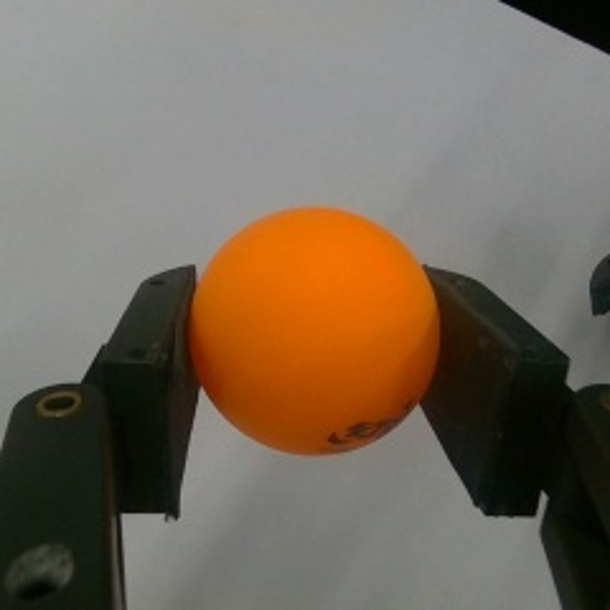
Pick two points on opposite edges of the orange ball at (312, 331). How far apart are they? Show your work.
Actual size ≈ 4.0 cm
Endpoints: (189, 331), (438, 331)
Apparent size = 438 - 189 = 249 px
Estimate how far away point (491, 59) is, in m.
0.303
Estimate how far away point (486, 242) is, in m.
0.238
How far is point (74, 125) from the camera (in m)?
0.234
